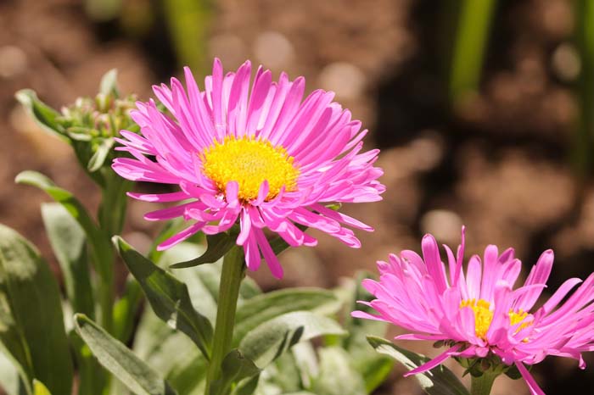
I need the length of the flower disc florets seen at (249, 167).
0.6 inches
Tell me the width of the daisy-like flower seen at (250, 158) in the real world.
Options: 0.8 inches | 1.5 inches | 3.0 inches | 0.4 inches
1.5 inches
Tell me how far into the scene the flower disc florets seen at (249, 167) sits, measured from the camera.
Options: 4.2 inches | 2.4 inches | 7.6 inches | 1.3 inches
7.6 inches
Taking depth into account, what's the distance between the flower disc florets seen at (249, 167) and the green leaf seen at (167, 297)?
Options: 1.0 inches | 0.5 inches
1.0 inches
